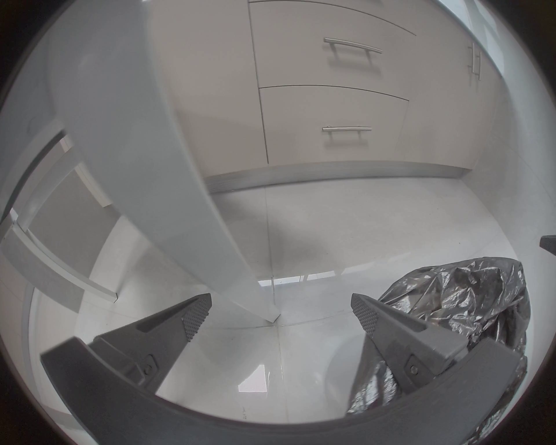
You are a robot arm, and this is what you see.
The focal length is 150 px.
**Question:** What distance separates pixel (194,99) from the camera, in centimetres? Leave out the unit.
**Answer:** 27.2

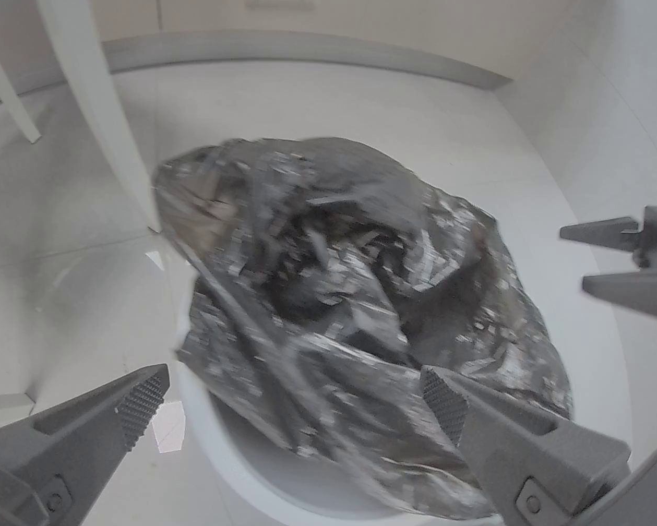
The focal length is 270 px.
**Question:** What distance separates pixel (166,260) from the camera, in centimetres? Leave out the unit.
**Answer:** 34.8

